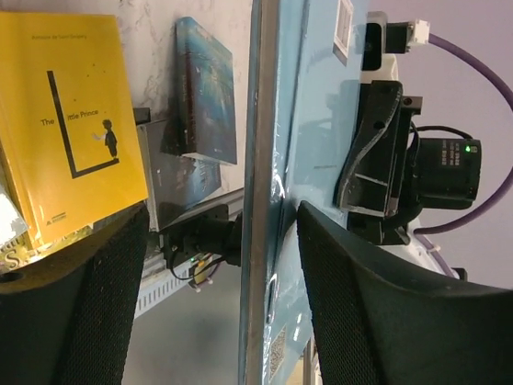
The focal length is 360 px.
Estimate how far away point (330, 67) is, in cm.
17.2
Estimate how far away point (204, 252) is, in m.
0.64
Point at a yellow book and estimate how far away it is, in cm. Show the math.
Pixel: (53, 118)
Opposite edges: (38, 12), (91, 223)
Apparent size = √((91 - 38)² + (223 - 12)²) = 218 px
Physical size ≈ 21.5 cm
Depth = focal length × physical size / apparent size = 360 × 21.5 / 218 = 35.5 cm
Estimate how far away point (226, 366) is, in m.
0.81
